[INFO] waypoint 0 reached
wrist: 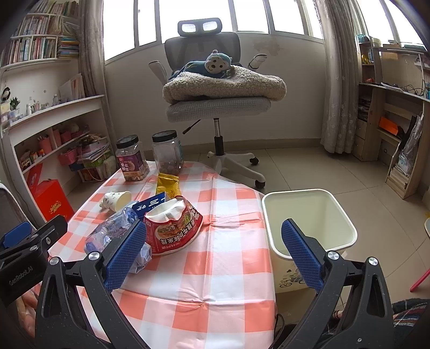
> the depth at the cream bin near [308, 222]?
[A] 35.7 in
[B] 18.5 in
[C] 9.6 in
B
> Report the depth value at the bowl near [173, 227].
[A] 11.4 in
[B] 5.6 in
A
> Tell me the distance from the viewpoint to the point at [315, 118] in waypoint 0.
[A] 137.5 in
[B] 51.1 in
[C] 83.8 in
B
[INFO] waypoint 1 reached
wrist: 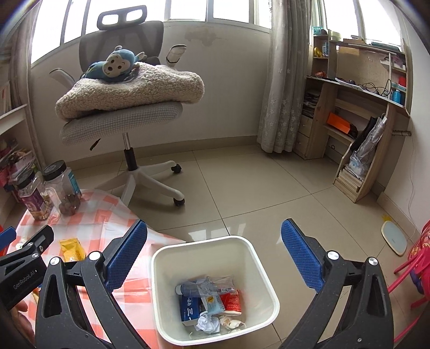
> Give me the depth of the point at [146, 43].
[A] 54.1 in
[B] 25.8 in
B
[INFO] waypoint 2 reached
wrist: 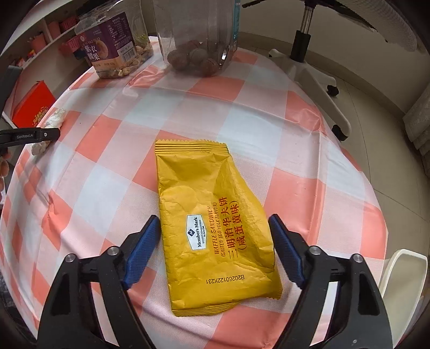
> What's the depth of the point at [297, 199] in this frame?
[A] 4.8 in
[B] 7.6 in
A
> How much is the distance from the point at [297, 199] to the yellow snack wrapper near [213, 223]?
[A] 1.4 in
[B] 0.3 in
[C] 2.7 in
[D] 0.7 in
C
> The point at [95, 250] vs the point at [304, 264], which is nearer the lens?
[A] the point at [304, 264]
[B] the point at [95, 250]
A
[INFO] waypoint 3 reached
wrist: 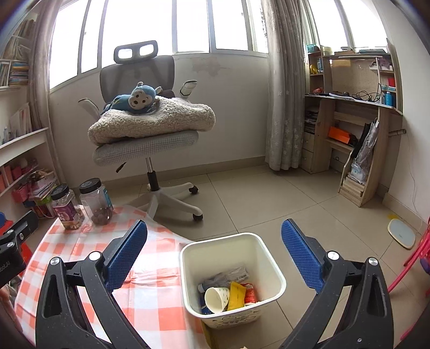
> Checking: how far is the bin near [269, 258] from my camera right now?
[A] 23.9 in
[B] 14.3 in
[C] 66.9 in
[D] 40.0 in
B
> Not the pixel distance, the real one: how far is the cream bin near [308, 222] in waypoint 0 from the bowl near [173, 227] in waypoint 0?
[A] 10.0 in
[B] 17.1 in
B
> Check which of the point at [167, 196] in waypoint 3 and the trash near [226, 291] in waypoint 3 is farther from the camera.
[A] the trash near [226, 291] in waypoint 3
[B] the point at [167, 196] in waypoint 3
B
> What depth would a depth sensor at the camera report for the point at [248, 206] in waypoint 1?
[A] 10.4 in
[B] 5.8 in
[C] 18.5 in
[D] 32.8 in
D
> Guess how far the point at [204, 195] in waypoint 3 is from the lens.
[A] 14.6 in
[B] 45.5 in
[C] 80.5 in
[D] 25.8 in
B
